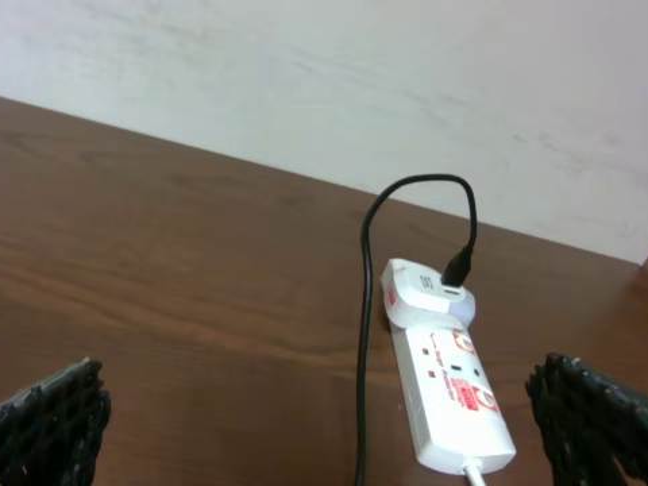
What depth does the camera see the white adapter block @ <420, 290> at?
Answer: That's 13.8 inches.
How far is the white adapter block @ <420, 290> to point <566, 267>?
Answer: roughly 13.7 inches
Let me know the depth of point <38, 92>.
Answer: Roughly 22.3 inches.
What depth would a depth sensor at the camera report for point <490, 112>?
Answer: Estimated at 22.7 inches.
Does point <362, 443> lie farther from the camera than point <458, 103>?
Answer: nope
What's the depth to point <303, 145>?
Answer: The camera is 23.6 inches from point <303, 145>.
